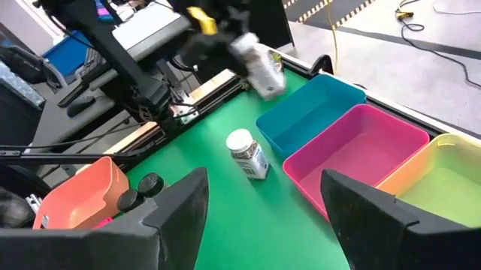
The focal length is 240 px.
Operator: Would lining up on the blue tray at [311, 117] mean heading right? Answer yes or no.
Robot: yes
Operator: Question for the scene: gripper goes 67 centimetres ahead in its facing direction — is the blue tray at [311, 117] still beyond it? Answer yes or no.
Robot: no
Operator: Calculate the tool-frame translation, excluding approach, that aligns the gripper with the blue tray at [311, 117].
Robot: 13.6 centimetres right and 9.2 centimetres down
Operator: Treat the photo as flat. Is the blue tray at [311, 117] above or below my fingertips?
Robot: above
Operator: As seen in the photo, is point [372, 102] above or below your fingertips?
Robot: above
